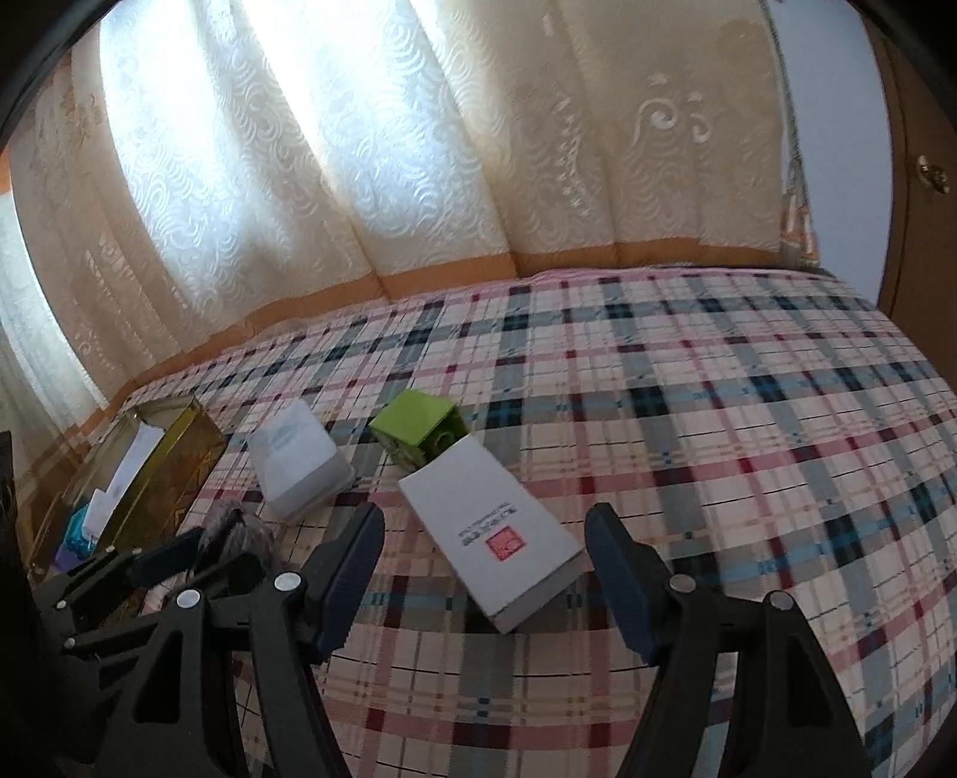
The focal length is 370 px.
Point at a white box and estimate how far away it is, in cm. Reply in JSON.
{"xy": [509, 552], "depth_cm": 12.2}
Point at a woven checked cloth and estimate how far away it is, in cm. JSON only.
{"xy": [762, 430], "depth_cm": 15.8}
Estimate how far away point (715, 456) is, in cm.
15.6
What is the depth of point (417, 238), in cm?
33.0
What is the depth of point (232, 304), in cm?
39.4
